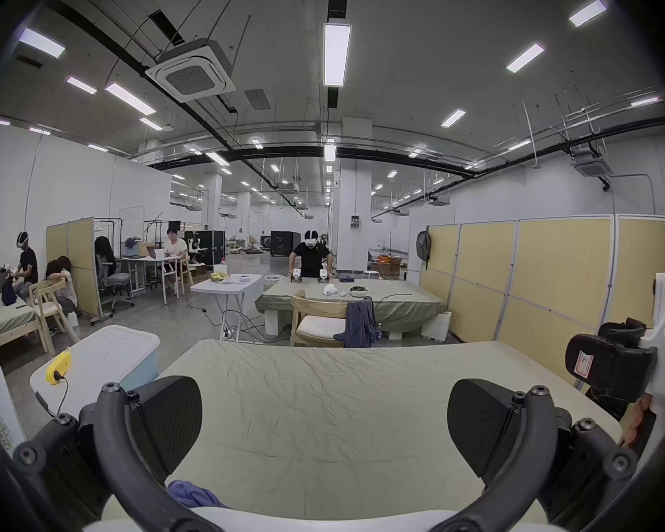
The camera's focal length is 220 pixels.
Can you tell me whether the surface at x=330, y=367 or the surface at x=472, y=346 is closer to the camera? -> The surface at x=330, y=367
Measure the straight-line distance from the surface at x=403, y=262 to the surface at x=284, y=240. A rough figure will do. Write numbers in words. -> Four hundred sixty-three centimetres
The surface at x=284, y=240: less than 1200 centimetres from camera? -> Yes
